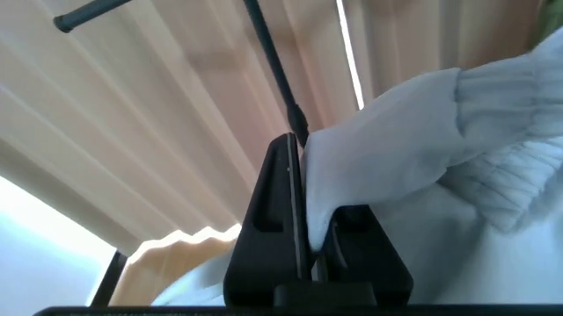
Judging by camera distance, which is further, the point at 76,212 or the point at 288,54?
the point at 76,212

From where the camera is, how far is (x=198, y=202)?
49.93 inches

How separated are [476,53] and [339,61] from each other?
33.3 cm

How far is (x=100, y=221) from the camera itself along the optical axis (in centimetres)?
145.8

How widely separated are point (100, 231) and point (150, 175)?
24.11 inches

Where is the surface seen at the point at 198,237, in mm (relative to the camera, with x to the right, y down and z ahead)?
(-434, 430, 1566)

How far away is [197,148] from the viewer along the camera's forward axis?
101.1 centimetres

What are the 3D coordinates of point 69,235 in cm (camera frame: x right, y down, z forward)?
(-103.5, 38.2, 140.9)

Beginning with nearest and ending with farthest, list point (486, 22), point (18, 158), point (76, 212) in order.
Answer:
point (486, 22) → point (18, 158) → point (76, 212)

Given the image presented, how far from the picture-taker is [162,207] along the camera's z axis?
1.32 metres

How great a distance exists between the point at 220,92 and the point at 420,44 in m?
0.54

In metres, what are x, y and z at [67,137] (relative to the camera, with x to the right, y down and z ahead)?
(-0.734, -0.076, 0.991)

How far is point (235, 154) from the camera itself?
1.03 meters

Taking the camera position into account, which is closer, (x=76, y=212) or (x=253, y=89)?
(x=253, y=89)

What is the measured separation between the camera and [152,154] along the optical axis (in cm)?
103.9

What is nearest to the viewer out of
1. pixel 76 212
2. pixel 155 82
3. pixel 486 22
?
pixel 486 22

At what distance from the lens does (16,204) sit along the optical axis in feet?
3.96

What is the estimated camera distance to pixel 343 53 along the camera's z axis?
28.09 inches

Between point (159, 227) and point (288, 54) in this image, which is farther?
point (159, 227)

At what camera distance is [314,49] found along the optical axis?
0.72 meters

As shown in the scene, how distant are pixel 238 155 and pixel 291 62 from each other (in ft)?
1.34

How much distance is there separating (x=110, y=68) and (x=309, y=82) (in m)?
0.54

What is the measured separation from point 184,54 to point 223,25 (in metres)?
0.13
